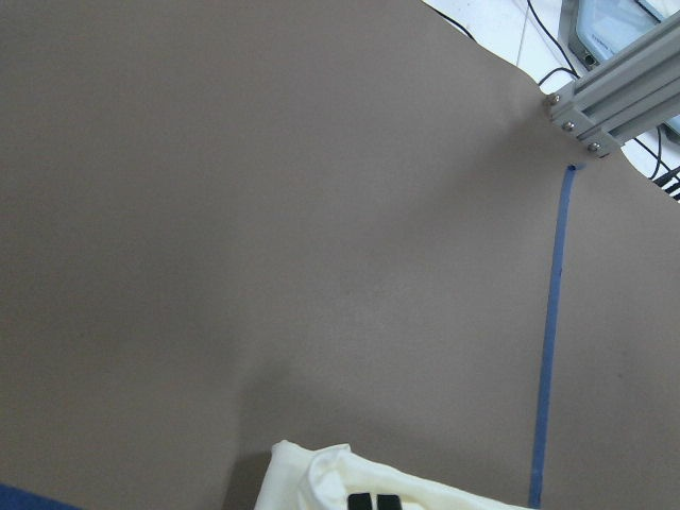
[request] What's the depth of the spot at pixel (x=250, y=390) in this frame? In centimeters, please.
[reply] 23.6 centimeters.
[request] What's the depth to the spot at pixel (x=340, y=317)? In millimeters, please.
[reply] 271 millimeters.
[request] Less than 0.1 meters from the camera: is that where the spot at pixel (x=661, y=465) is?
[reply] No.
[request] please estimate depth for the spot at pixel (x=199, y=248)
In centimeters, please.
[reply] 24.6 centimeters.
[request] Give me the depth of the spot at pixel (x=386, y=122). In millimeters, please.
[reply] 333 millimeters.
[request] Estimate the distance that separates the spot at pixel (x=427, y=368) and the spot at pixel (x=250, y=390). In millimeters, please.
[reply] 107 millimeters.
